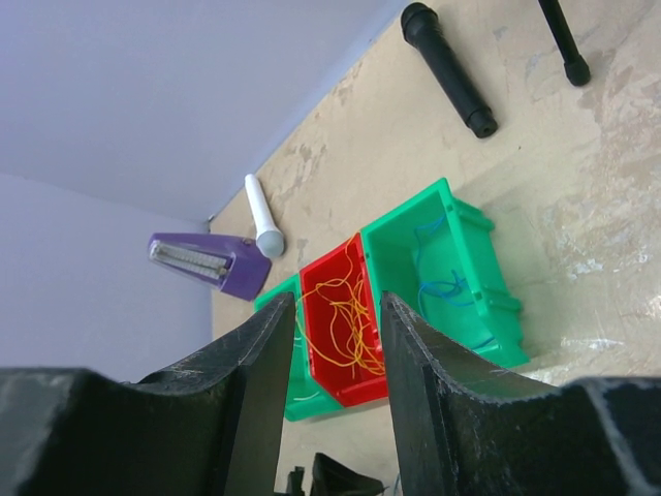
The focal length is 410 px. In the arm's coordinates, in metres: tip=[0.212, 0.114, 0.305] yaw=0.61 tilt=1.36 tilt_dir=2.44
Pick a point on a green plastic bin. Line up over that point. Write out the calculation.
Green plastic bin: pixel (308, 400)
Where the gripper would land: (617, 359)
Offset right in the picture ~ -0.347 m
Offset up in the picture ~ -0.027 m
Picture right, in the arm's axes = (cos(yaw), sin(yaw)) = (cos(0.61), sin(0.61)) = (0.820, 0.573)
Picture up, in the arm's axes = (-sin(yaw), cos(yaw)) = (-0.573, 0.820)
Move = offset right * picture right + offset up * picture up = -0.347 * (0.820, 0.573) + (-0.027) * (-0.573, 0.820) = (-0.269, -0.221) m
Target = tip + move = (0.212, 0.114) + (-0.269, -0.221) = (-0.057, -0.107) m
Length of the move = sqrt((-0.269)**2 + (-0.221)**2) = 0.348 m
Already lined up (within 0.02 m)? 0.348 >= 0.02, so no
